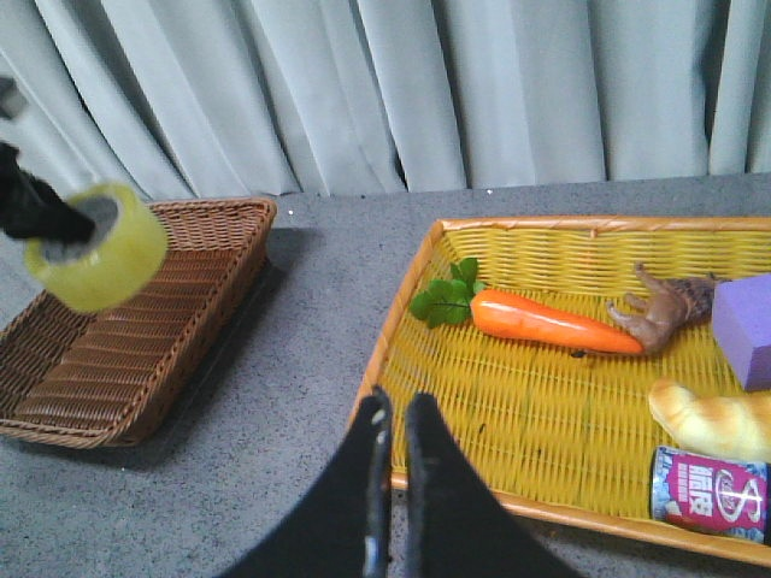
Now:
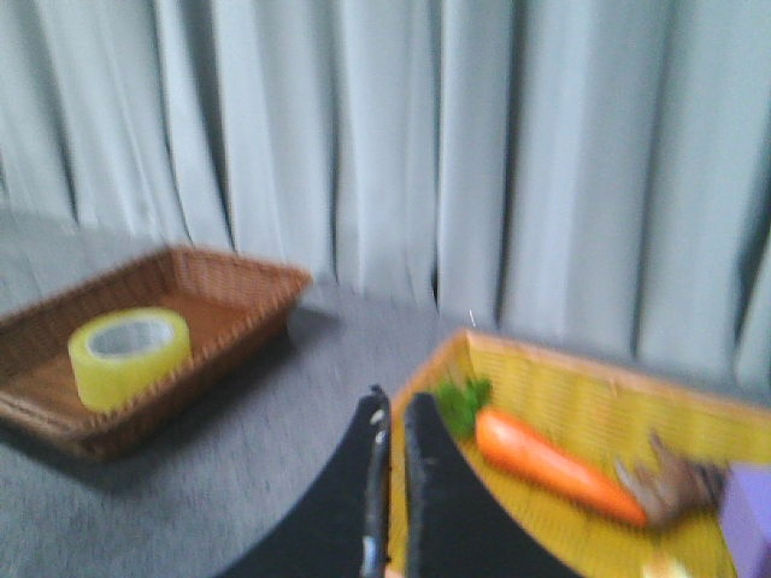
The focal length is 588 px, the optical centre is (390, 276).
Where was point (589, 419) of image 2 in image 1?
[576, 268]
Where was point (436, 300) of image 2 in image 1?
[405, 184]
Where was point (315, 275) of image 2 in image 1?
[277, 193]
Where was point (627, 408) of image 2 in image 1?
[609, 249]
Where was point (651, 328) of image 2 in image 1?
[620, 149]
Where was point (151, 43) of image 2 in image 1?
[17, 1]
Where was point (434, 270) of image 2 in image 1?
[394, 155]
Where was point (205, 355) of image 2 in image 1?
[198, 323]
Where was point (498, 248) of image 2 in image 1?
[449, 115]
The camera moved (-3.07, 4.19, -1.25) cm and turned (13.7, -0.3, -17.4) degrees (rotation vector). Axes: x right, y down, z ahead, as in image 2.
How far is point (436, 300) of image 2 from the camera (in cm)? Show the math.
Same point in image 1: (405, 184)
Lens distortion: small
Corrected for the turn = (405, 184) rotated by (-13.7, 0.3, 17.4) degrees = (413, 332)
Parallax in y = 332 - 300 = 32 px
Pixels from centre = 332 - 276 = 56 px
Depth = (focal length * move down - pixels from centre * move ahead) / parallax = (588 * 4.19 - 56 * (-1.25)) / 32 = (2463.72 - (-70)) / 32 = 2533.72 / 32 = 79.2 cm
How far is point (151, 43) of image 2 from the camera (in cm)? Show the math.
Same point in image 1: (17, 1)
Lens distortion: small
Corrected for the turn = (17, 1) rotated by (-13.7, 0.3, 17.4) degrees = (126, 70)
Parallax in y = 70 - 43 = 27 px
Pixels from centre = 70 - 276 = -206 px
Depth = (focal length * move down - pixels from centre * move ahead) / parallax = (588 * 4.19 - (-206) * (-1.25)) / 27 = (2463.72 - 257.5) / 27 = 2206.22 / 27 = 81.7 cm
